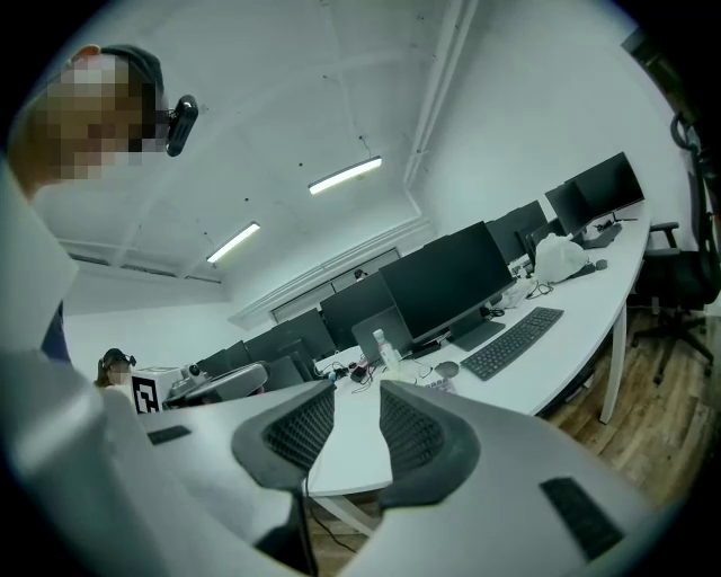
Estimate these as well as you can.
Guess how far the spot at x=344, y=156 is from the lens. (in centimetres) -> That's 236.0 cm.
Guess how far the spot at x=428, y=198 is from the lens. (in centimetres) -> That's 317.5 cm.
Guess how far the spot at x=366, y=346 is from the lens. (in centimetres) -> That's 79.9 cm.
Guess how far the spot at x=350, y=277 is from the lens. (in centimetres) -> That's 371.6 cm.
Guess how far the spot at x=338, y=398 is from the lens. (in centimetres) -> That's 67.4 cm.
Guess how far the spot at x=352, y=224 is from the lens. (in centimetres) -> That's 336.1 cm.
